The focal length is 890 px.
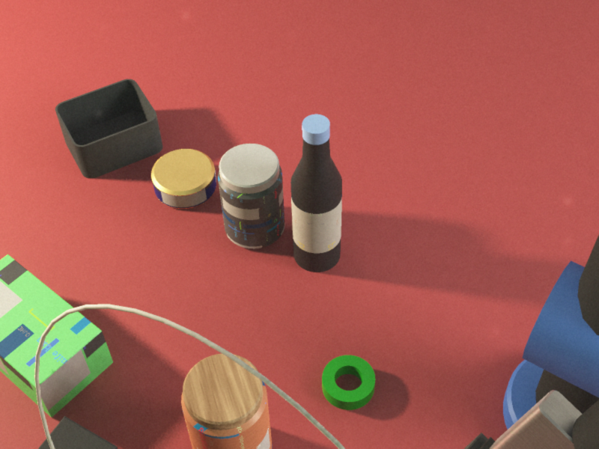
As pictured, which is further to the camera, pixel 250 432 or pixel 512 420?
pixel 512 420

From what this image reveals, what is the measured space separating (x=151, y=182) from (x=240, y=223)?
0.611 feet

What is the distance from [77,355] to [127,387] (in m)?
0.079

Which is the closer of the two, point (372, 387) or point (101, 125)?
point (372, 387)

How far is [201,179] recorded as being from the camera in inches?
46.29

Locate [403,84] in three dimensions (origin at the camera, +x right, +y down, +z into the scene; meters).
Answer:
(0.157, -0.210, 1.336)

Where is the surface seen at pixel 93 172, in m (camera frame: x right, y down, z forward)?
(-0.283, -0.071, 1.220)

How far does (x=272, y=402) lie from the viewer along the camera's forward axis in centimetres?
100.6

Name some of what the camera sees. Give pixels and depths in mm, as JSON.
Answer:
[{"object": "jar", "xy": [251, 195], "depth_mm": 1062}, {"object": "can", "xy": [183, 178], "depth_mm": 1177}, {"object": "box", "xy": [63, 347], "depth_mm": 975}]

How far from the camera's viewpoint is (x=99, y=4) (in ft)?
4.837

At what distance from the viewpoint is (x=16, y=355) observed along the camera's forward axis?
970mm

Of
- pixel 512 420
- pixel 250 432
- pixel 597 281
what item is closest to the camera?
pixel 597 281

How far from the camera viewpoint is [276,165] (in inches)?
42.12

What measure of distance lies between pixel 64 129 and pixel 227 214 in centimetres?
28.3

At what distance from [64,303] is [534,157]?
0.662 metres

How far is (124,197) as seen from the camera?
120.4cm

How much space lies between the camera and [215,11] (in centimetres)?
145.7

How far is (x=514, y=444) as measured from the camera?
58.3 cm
